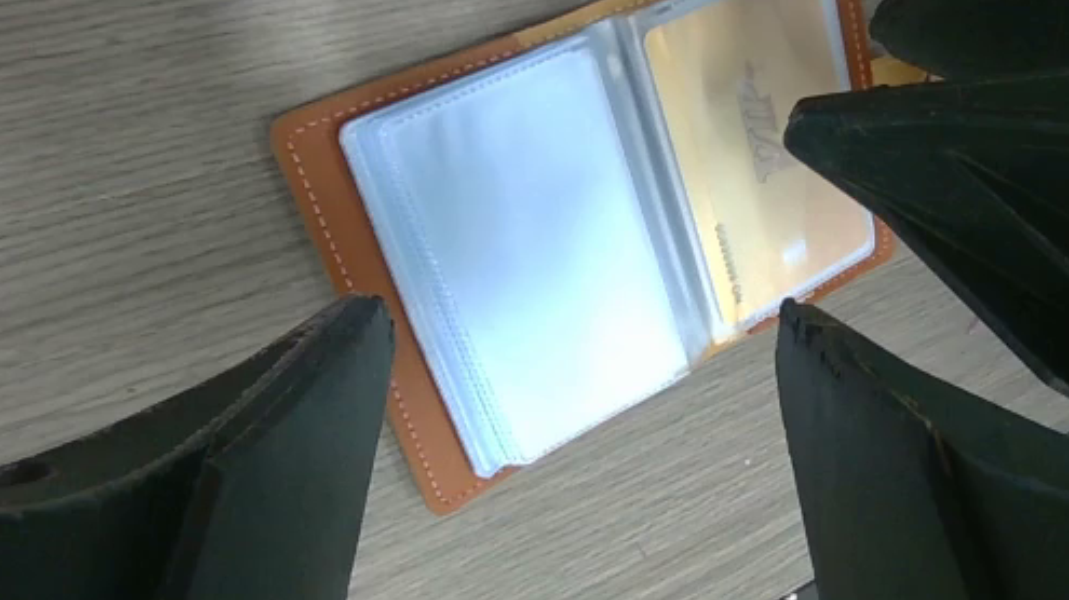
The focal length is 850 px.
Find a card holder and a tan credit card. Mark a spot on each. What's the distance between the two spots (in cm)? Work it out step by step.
Card holder: at (571, 201), depth ≈ 20.3 cm
Tan credit card: at (735, 61), depth ≈ 21.6 cm
Gap across the image ≈ 5.5 cm
Depth gap = 21.6 − 20.3 = 1.3 cm
Straight-line distance = √(gap across the image² + depth gap²) = √(5.5² + 1.3²) = 5.7 cm
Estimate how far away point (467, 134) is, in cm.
18.8
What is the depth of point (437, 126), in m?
0.184
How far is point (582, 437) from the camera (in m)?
0.229
